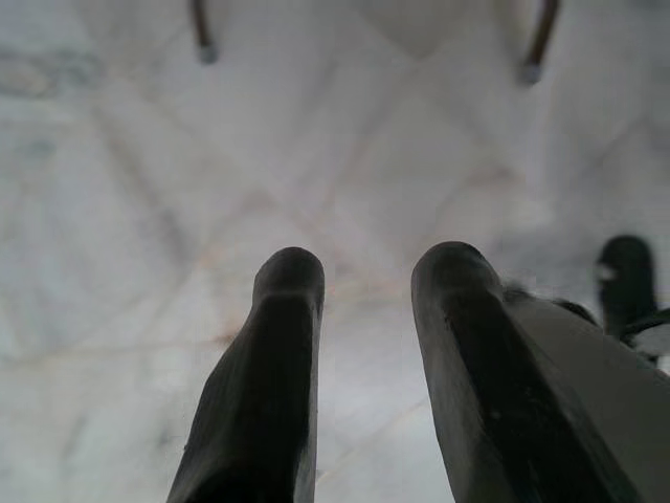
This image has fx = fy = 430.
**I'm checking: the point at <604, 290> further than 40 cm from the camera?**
yes

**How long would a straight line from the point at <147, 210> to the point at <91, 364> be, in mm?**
264 mm

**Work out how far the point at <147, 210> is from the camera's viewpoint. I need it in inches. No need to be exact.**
25 in

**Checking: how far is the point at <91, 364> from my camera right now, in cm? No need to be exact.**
67 cm

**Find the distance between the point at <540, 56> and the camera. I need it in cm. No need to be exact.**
50 cm

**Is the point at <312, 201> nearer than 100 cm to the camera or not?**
yes

